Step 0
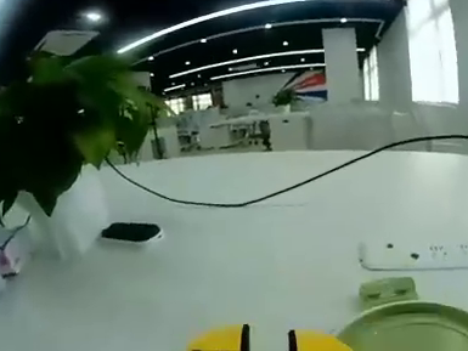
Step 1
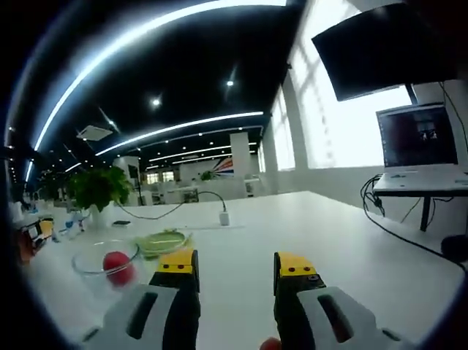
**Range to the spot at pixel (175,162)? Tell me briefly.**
Roughly 519.0 cm from the viewpoint.

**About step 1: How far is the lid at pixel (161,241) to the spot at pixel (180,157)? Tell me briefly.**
Roughly 534.9 cm in a straight line.

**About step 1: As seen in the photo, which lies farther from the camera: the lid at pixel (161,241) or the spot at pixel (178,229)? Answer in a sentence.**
The spot at pixel (178,229) is further.

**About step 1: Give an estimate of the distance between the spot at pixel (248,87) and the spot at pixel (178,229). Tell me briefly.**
About 341.1 cm apart.

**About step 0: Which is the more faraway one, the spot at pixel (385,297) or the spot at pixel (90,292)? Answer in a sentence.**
I'd go with the spot at pixel (90,292).

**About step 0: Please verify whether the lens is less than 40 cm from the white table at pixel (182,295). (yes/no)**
Yes

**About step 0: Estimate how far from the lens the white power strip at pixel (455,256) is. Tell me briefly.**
Approximately 19.6 cm.

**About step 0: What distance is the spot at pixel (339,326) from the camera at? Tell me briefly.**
Estimated at 16.5 cm.

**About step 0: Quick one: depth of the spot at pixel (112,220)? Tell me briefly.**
Depth: 47.5 cm.

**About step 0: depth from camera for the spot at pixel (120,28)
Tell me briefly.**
About 354.4 cm.

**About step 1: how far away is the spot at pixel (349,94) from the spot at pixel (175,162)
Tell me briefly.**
roughly 556.1 cm

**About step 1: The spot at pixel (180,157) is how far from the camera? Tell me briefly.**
Roughly 526.7 cm.

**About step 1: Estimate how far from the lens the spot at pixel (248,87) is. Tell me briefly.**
Approximately 304.3 cm.

